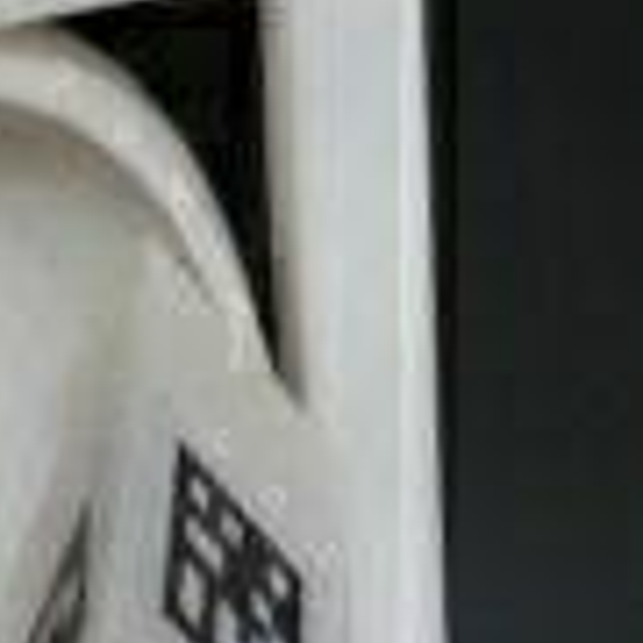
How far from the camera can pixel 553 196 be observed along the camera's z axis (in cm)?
20.7

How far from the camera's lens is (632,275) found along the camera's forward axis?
8.37 inches

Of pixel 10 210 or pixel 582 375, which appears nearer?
pixel 10 210

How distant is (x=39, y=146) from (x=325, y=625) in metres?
0.066

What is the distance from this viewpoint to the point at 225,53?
188 millimetres

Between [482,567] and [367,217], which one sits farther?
[482,567]

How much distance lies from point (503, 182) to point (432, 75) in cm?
1.8

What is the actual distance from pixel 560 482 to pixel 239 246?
0.068 metres

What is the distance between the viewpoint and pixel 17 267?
179 millimetres

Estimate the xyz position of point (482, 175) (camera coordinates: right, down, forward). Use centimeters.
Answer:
(2.9, -1.5, 20.3)

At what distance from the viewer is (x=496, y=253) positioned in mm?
206

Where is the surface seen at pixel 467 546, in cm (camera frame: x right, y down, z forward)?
(2.7, 2.3, 21.4)

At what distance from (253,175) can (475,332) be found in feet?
0.148

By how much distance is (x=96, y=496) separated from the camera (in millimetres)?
135

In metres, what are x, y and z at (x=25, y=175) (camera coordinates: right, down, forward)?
(-0.047, -0.013, 0.177)

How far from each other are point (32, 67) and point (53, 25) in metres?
0.016

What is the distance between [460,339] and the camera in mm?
207

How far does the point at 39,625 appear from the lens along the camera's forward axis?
0.139m

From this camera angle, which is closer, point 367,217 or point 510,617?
point 367,217

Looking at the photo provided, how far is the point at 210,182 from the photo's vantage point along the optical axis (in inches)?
7.53

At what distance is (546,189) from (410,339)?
0.150 feet
